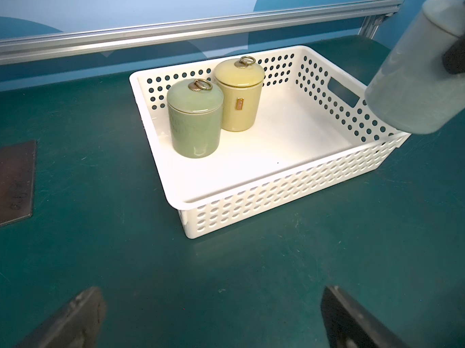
Prompt: To put the pale blue tea canister at x=420, y=92 dead centre, is aiming the camera a bit more to the left the correct fix?
Response: No.

Prompt: If a crop mistakenly cut the pale blue tea canister at x=420, y=92 out of the photo, which half was removed, left or right?
Response: Right.

